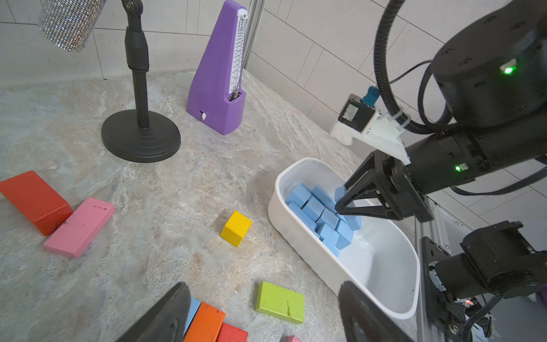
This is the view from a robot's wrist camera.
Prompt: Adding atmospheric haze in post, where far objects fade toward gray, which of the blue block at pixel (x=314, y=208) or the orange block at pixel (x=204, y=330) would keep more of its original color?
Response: the orange block

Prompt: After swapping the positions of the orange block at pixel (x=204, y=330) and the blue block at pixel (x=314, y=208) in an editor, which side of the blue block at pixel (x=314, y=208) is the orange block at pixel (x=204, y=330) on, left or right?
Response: right

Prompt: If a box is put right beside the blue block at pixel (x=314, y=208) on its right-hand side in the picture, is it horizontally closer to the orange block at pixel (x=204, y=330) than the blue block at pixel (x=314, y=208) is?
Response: no

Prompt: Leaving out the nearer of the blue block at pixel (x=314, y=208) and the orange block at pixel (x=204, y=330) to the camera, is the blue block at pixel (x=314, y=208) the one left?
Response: yes

